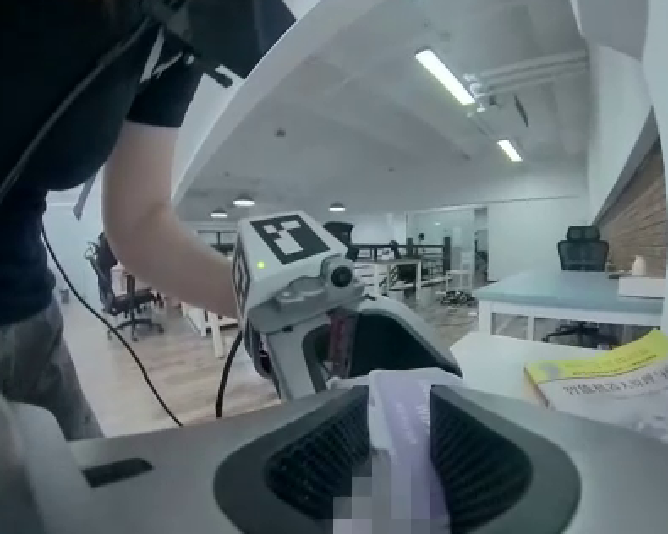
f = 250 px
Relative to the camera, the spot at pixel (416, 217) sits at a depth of 4.8 m.
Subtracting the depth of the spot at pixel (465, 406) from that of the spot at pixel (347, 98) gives 3.3 m.
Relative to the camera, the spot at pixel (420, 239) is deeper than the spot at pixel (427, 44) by 2.6 m.
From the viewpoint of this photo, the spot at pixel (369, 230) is 5.2 m away.
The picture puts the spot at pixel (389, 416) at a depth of 0.1 m.
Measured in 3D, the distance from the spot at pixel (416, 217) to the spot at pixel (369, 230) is 1.0 m.
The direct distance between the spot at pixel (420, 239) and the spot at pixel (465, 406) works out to 5.0 m.
